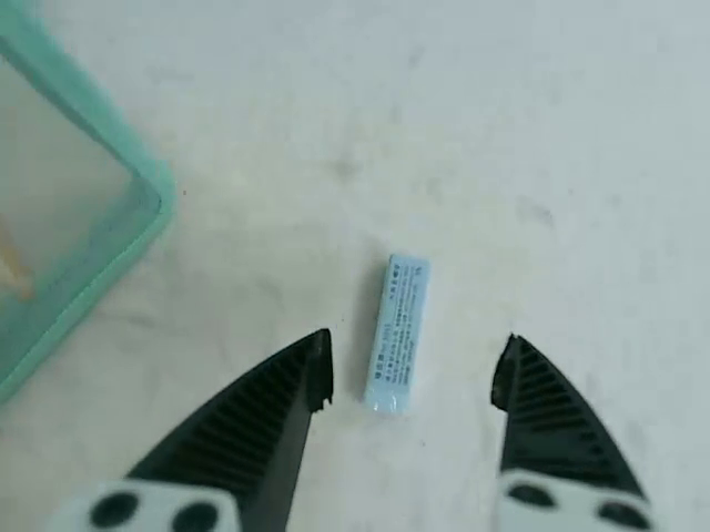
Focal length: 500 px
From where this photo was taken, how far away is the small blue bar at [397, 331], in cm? 18.0 cm
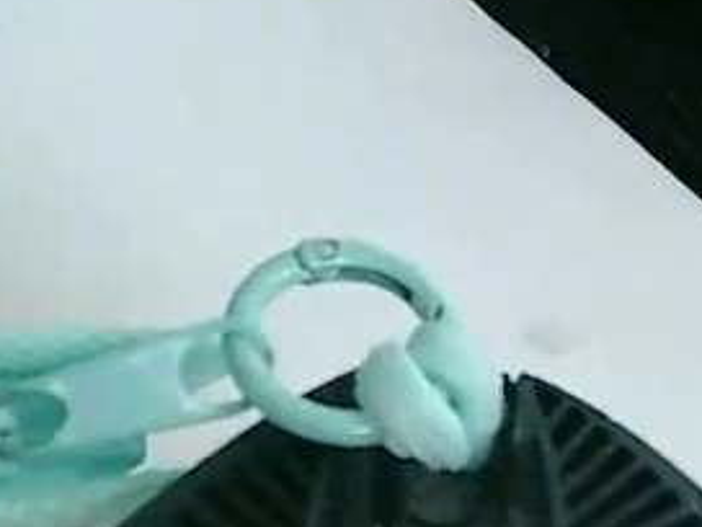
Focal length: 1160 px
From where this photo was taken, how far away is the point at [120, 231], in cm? 34.9 cm
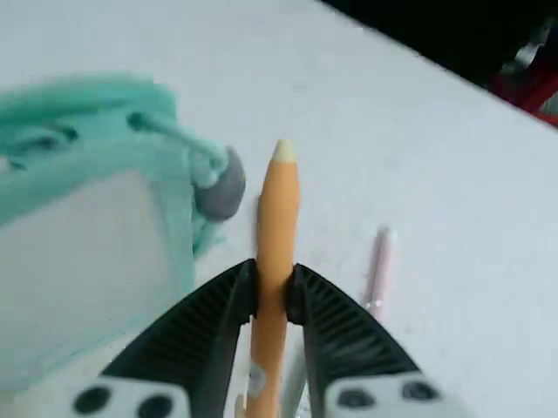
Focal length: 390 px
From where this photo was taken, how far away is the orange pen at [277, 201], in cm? 12.0 cm
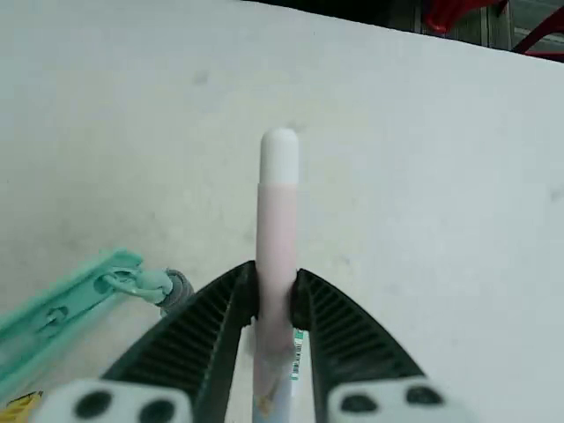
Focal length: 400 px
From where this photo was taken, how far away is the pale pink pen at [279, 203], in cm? 13.0 cm
